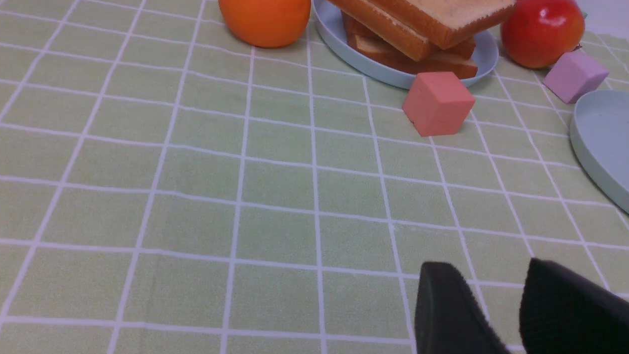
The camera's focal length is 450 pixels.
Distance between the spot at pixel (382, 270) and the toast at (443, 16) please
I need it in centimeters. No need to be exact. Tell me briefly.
Somewhere around 20 centimetres.
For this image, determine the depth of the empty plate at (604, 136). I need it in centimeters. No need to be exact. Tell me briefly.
Its depth is about 41 centimetres.
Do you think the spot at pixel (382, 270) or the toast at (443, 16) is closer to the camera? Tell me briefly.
It's the spot at pixel (382, 270).
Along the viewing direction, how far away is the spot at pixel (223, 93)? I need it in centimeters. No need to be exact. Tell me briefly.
Roughly 33 centimetres from the viewpoint.
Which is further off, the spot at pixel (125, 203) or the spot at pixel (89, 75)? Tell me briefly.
The spot at pixel (89, 75) sits farther back.
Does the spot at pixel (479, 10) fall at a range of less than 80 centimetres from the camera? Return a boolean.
True
